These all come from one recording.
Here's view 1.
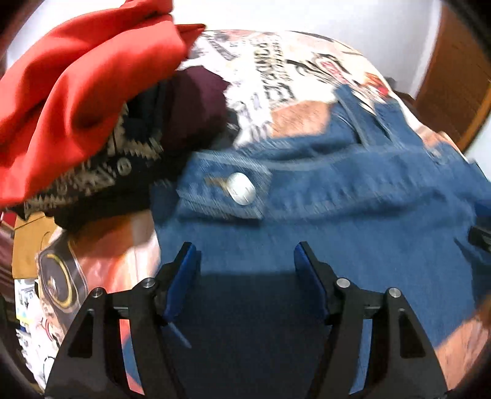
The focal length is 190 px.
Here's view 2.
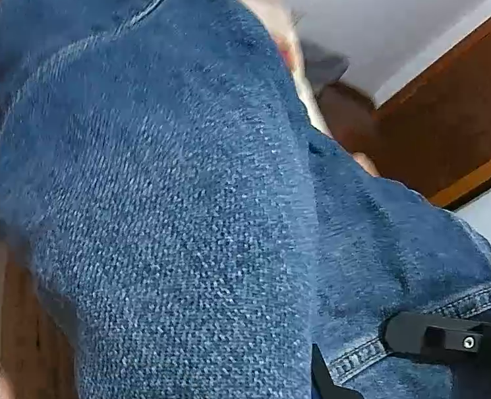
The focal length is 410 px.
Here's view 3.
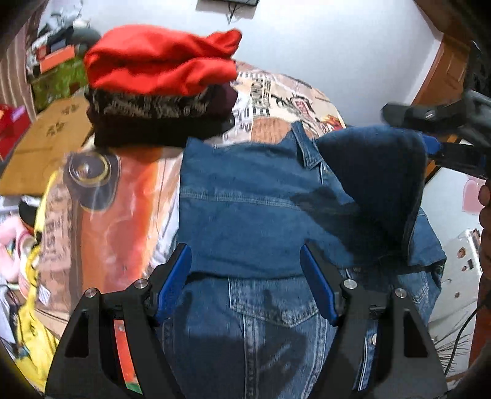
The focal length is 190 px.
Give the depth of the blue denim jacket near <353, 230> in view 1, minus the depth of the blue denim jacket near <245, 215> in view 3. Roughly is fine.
-99 mm
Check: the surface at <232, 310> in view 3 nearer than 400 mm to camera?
Yes
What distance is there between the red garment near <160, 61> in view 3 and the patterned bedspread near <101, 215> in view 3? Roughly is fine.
212 mm
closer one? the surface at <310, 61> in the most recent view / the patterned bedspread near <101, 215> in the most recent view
The patterned bedspread near <101, 215> in the most recent view
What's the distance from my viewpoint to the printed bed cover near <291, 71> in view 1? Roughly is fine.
334 mm
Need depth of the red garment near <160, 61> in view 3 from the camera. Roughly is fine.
176 mm
